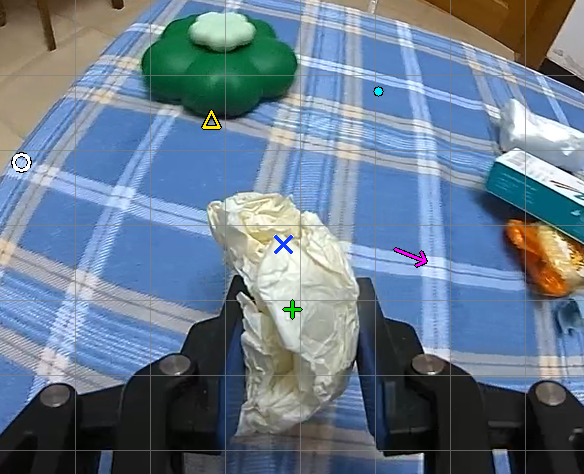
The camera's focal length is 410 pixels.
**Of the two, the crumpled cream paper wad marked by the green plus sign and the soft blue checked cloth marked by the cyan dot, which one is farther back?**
Measured from the camera, the farther of the crumpled cream paper wad marked by the green plus sign and the soft blue checked cloth marked by the cyan dot is the soft blue checked cloth.

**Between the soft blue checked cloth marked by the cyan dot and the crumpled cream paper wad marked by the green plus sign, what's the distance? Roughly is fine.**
Straight-line distance, the soft blue checked cloth marked by the cyan dot to the crumpled cream paper wad marked by the green plus sign: 213 mm.

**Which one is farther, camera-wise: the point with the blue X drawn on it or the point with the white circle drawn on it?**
In terms of distance to the camera, between the point with the blue X drawn on it and the point with the white circle drawn on it the larger belongs to the point with the white circle drawn on it.

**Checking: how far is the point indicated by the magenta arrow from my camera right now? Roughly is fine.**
The point indicated by the magenta arrow sits 191 mm from the camera.

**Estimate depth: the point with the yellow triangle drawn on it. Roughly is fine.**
The point with the yellow triangle drawn on it appears at a camera distance of 221 mm.

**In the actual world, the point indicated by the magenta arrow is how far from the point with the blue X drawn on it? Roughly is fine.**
The straight-line distance between the point indicated by the magenta arrow and the point with the blue X drawn on it is 111 mm.

